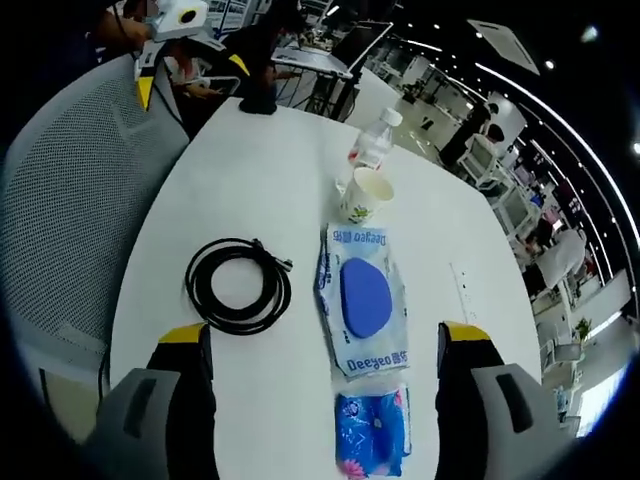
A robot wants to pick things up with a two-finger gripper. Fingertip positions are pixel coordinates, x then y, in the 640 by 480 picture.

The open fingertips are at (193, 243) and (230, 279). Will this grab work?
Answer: Yes

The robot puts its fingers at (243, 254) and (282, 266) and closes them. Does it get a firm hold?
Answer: No

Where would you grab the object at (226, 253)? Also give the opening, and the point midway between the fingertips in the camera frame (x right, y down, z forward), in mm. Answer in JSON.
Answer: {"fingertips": [[171, 288], [241, 295]], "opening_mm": 84, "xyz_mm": [-131, 63, 202]}

